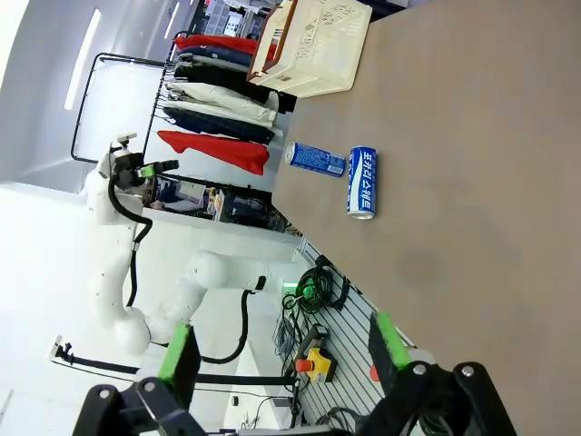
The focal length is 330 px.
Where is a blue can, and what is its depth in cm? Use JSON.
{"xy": [364, 156], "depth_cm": 59.5}
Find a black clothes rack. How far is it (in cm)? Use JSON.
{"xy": [245, 191], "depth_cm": 317.6}
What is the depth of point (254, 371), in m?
1.160
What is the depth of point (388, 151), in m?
0.586
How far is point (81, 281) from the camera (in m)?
1.855
